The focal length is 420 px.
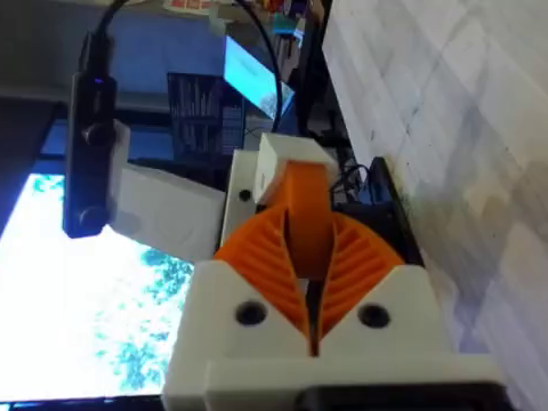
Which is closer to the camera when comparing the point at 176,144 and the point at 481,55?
the point at 481,55

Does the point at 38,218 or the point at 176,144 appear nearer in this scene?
the point at 176,144

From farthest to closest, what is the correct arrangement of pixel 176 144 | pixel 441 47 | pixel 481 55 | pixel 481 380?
pixel 176 144
pixel 441 47
pixel 481 55
pixel 481 380

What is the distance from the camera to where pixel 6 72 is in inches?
128.46

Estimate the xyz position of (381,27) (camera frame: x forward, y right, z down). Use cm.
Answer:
(53.4, 14.1, -23.2)

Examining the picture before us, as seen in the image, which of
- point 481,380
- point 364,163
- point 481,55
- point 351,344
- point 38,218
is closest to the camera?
point 481,380

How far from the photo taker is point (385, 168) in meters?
0.495

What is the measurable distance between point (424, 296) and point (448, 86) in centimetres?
28.4

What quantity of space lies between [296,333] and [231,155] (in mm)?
2108

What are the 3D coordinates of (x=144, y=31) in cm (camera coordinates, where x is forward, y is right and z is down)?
(329.6, -100.3, -135.6)

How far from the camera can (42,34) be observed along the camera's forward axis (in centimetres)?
316.9

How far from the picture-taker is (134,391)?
7.492 feet

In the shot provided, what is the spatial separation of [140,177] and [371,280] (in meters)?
0.211

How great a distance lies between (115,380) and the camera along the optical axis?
2298 millimetres

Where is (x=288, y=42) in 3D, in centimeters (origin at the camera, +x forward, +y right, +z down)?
(170.4, 6.0, -66.9)

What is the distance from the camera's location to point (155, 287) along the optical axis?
2686 millimetres

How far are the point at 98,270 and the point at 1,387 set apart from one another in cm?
76.2

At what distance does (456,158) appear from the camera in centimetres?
35.3

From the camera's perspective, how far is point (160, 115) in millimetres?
3497

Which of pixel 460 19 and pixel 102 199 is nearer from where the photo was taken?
pixel 102 199

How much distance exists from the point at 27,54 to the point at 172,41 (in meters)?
1.055

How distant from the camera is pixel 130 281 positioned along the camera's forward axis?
267.3 cm

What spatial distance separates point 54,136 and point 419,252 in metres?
3.448
